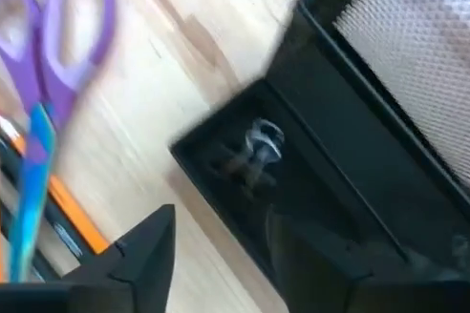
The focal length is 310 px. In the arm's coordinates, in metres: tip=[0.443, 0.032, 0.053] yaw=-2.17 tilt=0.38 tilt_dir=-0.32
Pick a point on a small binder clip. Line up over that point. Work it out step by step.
Small binder clip: at (262, 141)
Spot straight below the gripper: (229, 202)
Offset right in the picture ≈ 0.017 m
Offset up in the picture ≈ 0.032 m
Picture right, in the arm's axes = (cos(yaw), sin(yaw)) = (cos(-2.17), sin(-2.17)) = (-0.564, -0.826)
Picture up, in the arm's axes = (-sin(yaw), cos(yaw)) = (0.826, -0.564)
Move = offset right × picture right + offset up × picture up = 0.017 × (-0.564, -0.826) + 0.032 × (0.826, -0.564) = (0.017, -0.032) m
Target = tip + move = (0.443, 0.032) + (0.017, -0.032) = (0.460, 0.000) m
Length of the move = √(0.017² + (-0.032)²) = 0.036 m
Lined up before the move (within 0.02 m)? 0.036 ≥ 0.02, so no
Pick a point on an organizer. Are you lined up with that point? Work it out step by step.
Organizer: at (343, 203)
Spot straight below the gripper: (229, 202)
Offset right in the picture ≈ 0.062 m
Offset up in the picture ≈ -0.001 m
Picture right, in the arm's axes = (cos(yaw), sin(yaw)) = (cos(-2.17), sin(-2.17)) = (-0.564, -0.826)
Picture up, in the arm's axes = (-sin(yaw), cos(yaw)) = (0.826, -0.564)
Move = offset right × picture right + offset up × picture up = 0.062 × (-0.564, -0.826) + (-0.001) × (0.826, -0.564) = (-0.036, -0.051) m
Target = tip + move = (0.443, 0.032) + (-0.036, -0.051) = (0.407, -0.019) m
Length of the move = √((-0.036)² + (-0.051)²) = 0.062 m
Lined up (within 0.02 m)? 0.062 ≥ 0.02, so no
